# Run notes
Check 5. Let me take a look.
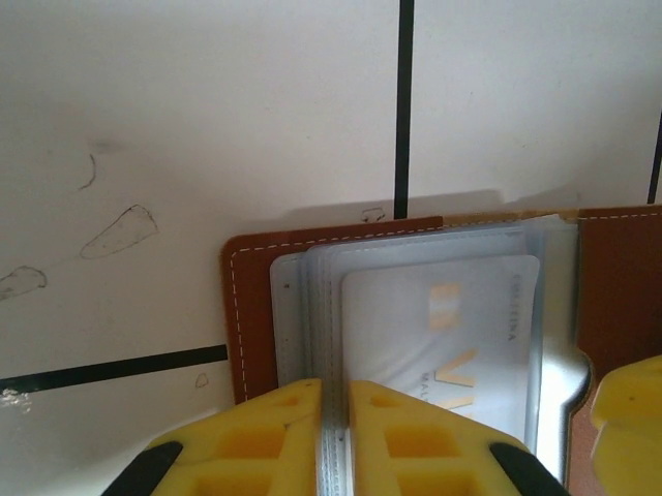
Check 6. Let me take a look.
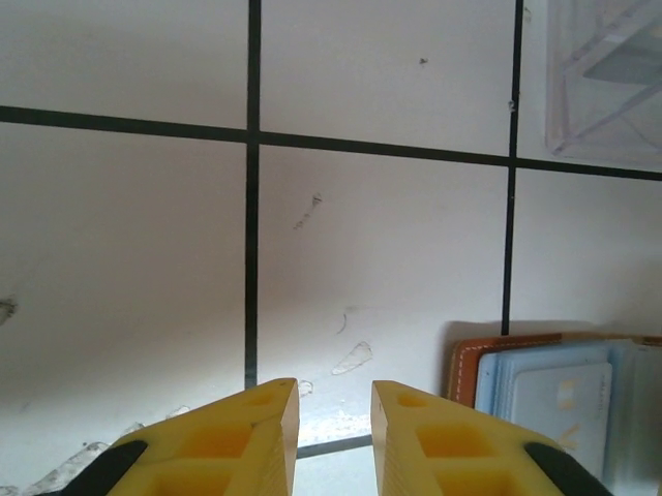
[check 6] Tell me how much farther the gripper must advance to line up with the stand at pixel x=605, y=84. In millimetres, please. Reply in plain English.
Around 116 millimetres to go.
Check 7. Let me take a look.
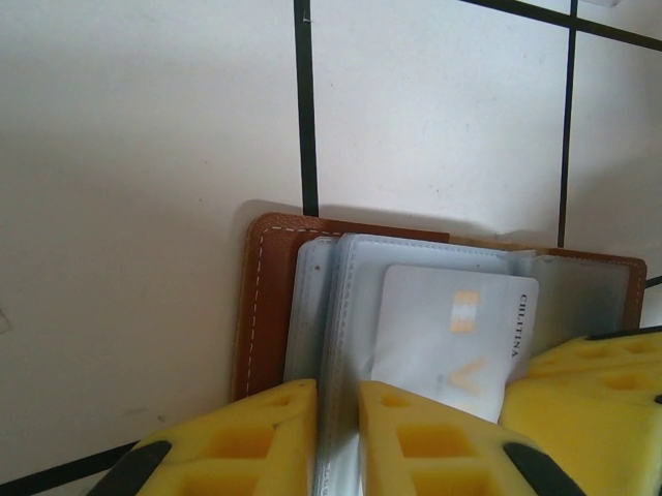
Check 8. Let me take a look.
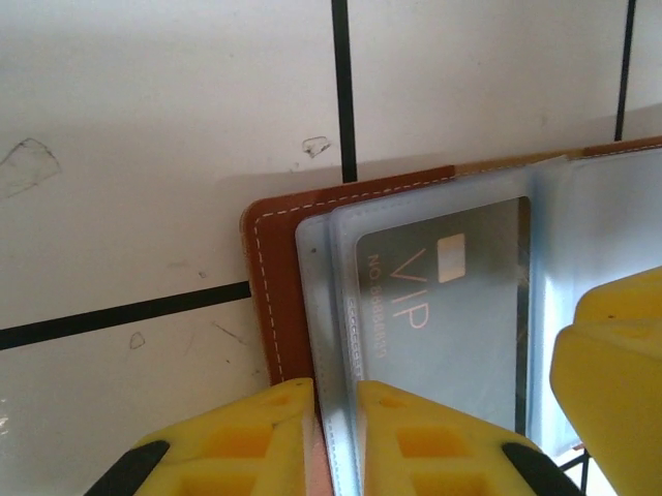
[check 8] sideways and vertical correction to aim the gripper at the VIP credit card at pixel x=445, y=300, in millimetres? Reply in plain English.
Approximately 27 millimetres to the right and 16 millimetres up.
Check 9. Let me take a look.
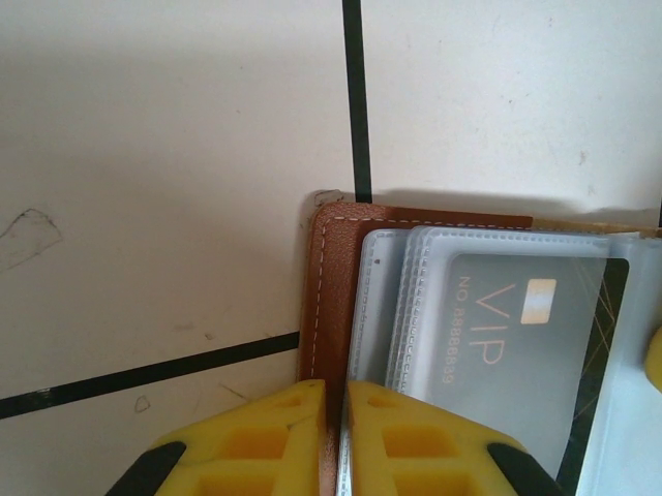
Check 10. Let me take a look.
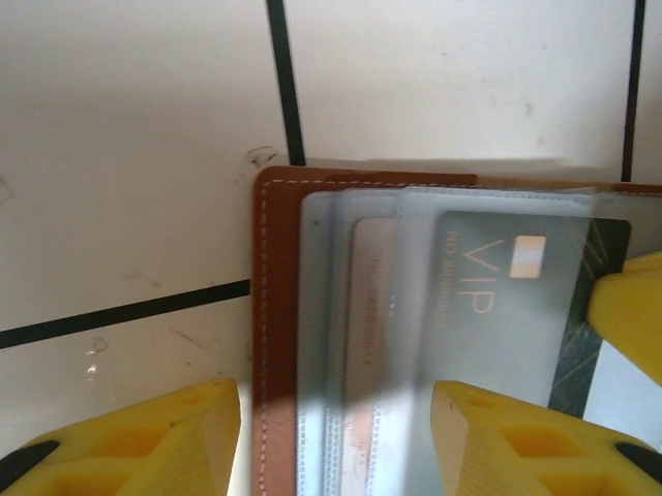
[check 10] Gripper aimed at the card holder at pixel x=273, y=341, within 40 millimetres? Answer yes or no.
Yes
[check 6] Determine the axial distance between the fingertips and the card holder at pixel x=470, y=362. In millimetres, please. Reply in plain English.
Looks like 45 millimetres.
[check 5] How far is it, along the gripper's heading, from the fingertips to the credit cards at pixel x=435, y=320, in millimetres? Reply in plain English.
About 15 millimetres.
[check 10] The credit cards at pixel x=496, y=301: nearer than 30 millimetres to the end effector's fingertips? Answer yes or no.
No
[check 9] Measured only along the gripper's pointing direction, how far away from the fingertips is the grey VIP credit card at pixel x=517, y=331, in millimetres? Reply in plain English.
8 millimetres forward.
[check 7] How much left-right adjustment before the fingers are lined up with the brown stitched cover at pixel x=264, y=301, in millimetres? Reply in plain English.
15 millimetres to the left.
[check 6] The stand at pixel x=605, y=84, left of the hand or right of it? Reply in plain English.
Right, I think.
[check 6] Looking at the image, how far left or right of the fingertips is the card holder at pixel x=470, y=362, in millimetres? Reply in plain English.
49 millimetres to the right, approximately.
